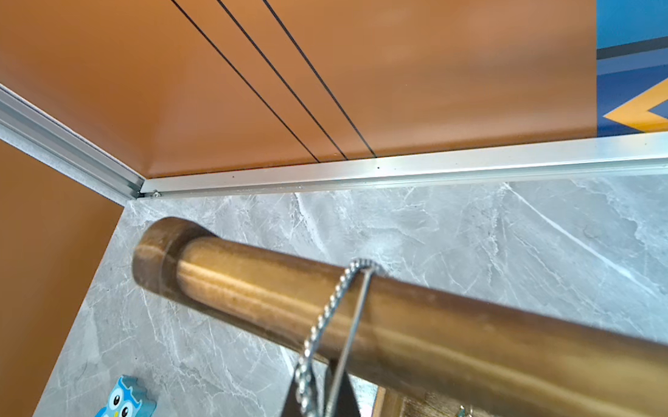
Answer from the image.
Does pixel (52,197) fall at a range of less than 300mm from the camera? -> no
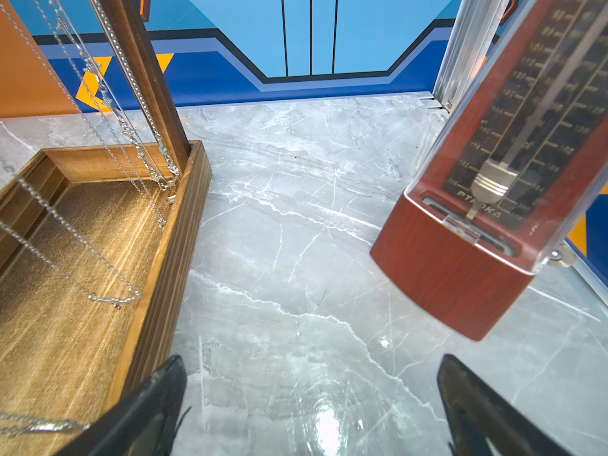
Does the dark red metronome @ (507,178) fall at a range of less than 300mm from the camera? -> yes
